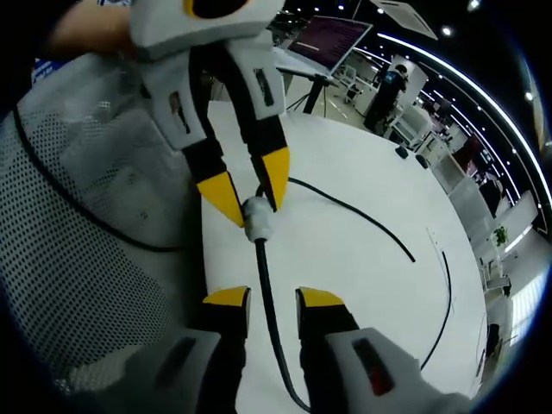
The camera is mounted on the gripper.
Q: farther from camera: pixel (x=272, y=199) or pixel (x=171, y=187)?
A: Pixel (x=171, y=187).
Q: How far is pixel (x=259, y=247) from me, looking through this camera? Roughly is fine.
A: 12 centimeters.
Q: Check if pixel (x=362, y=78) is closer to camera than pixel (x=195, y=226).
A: No.
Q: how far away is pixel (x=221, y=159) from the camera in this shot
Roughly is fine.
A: 10 centimeters.
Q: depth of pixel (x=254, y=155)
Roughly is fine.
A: 12 centimeters.
